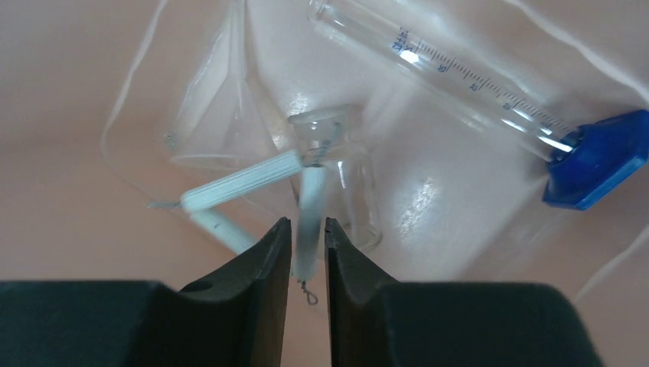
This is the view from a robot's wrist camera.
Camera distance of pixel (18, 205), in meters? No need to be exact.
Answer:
I'd estimate 0.13 meters.
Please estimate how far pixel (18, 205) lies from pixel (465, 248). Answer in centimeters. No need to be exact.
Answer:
It's about 23 centimeters.
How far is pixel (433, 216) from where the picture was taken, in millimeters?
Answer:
About 207 millimeters from the camera.
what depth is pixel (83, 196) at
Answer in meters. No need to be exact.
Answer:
Roughly 0.16 meters.
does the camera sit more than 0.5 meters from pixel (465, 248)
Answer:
Nope.
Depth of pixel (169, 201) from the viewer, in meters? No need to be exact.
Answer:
The depth is 0.19 meters.
